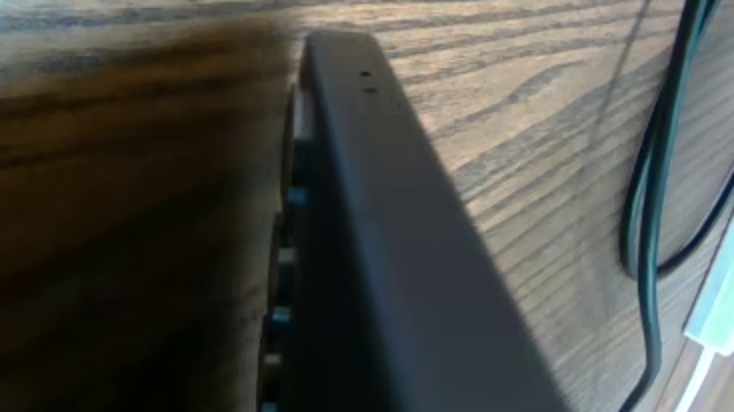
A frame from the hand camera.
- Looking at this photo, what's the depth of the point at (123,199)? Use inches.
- 3.0in
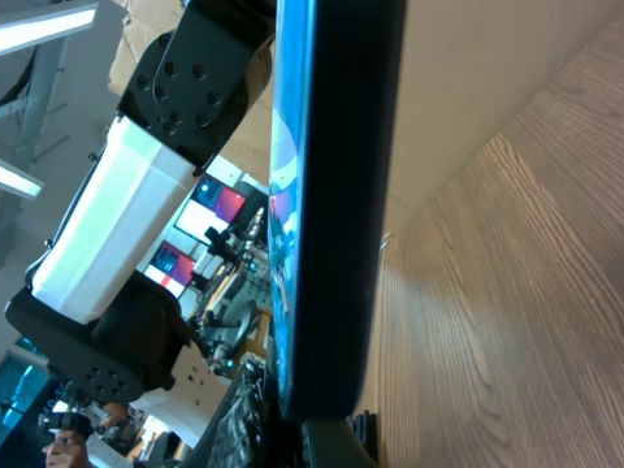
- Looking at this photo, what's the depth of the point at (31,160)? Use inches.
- 169.6in
